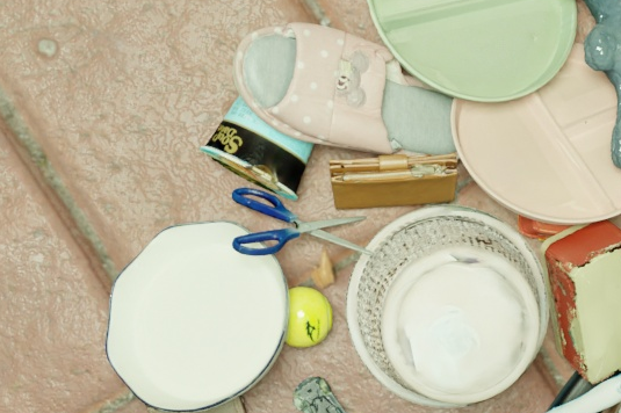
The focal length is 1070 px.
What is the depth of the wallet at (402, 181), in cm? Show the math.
Opposite edges: (331, 184), (458, 176)
Physical span ~ 13.3 cm
Apparent span = sqrt((458 - 331)**2 + (184 - 176)**2) = 127 px
Distance from the camera = focal length * physical span / apparent span = 1070 * 13.3 / 127 = 112.1 cm
